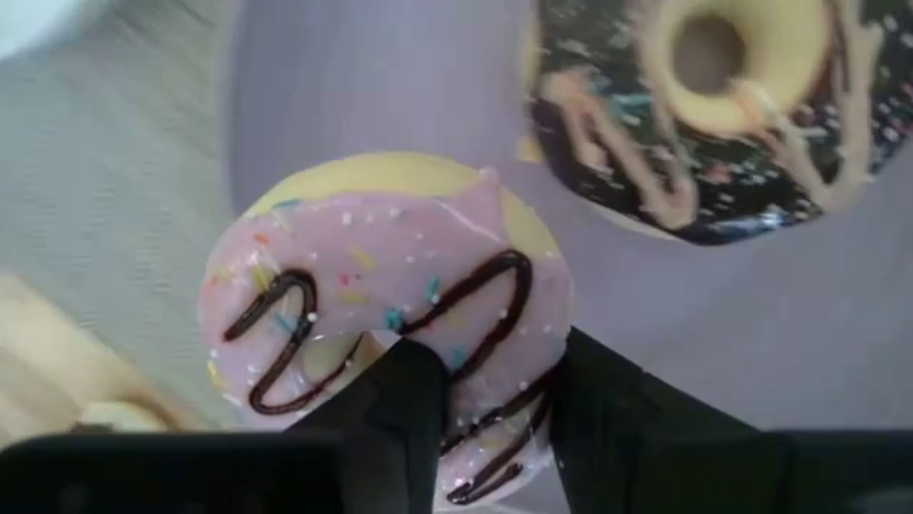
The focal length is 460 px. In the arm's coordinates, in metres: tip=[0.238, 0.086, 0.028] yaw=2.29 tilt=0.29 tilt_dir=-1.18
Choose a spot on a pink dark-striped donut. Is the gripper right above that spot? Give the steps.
Pink dark-striped donut: at (387, 306)
Going straight down, the gripper lands at: (503, 336)
Offset right in the picture ≈ -0.015 m
Offset up in the picture ≈ 0.017 m
Picture right, in the arm's axes = (cos(yaw), sin(yaw)) = (cos(2.29), sin(2.29)) = (-0.659, 0.752)
Picture up, in the arm's axes = (-sin(yaw), cos(yaw)) = (-0.752, -0.659)
Move = offset right · picture right + offset up · picture up = -0.015 · (-0.659, 0.752) + 0.017 · (-0.752, -0.659) = (-0.003, -0.022) m
New position = tip + move = (0.238, 0.086) + (-0.003, -0.022) = (0.235, 0.064) m
Length of the move = √((-0.003)² + (-0.022)²) = 0.022 m
Lined up (within 0.02 m)? 0.022 ≥ 0.02, so no
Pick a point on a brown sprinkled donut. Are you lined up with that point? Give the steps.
Brown sprinkled donut: at (713, 100)
Going straight down, the gripper lands at: (503, 336)
Offset right in the picture ≈ 0.039 m
Offset up in the picture ≈ 0.054 m
Picture right, in the arm's axes = (cos(yaw), sin(yaw)) = (cos(2.29), sin(2.29)) = (-0.659, 0.752)
Picture up, in the arm's axes = (-sin(yaw), cos(yaw)) = (-0.752, -0.659)
Move = offset right · picture right + offset up · picture up = 0.039 · (-0.659, 0.752) + 0.054 · (-0.752, -0.659) = (-0.066, -0.006) m
New position = tip + move = (0.238, 0.086) + (-0.066, -0.006) = (0.172, 0.080) m
Length of the move = √((-0.066)² + (-0.006)²) = 0.066 m
Lined up (within 0.02 m)? 0.066 ≥ 0.02, so no
